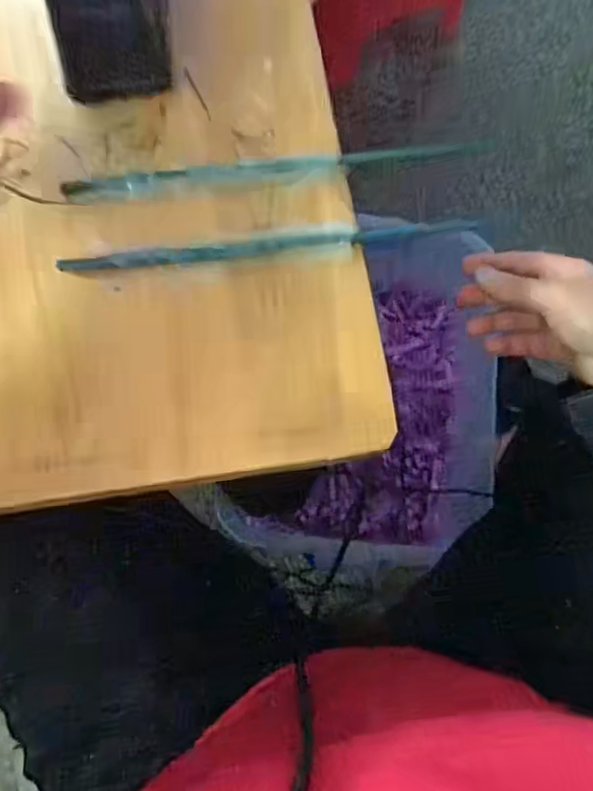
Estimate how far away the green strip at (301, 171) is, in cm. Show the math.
Edge pixels: (61, 187), (489, 149)
Real size ≈ 23.6 cm
Apparent size = √((489 − 61)² + (187 − 149)²) = 430 px
Focal length ≈ 580 px
Depth = focal length × real size / apparent size = 580 × 23.6 / 430 = 31.8 cm
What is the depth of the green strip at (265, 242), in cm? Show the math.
Edge pixels: (57, 270), (473, 223)
Real size ≈ 22.2 cm
Apparent size = √((473 − 57)² + (270 − 223)²) = 419 px
Depth = focal length × real size / apparent size = 580 × 22.2 / 419 = 30.7 cm
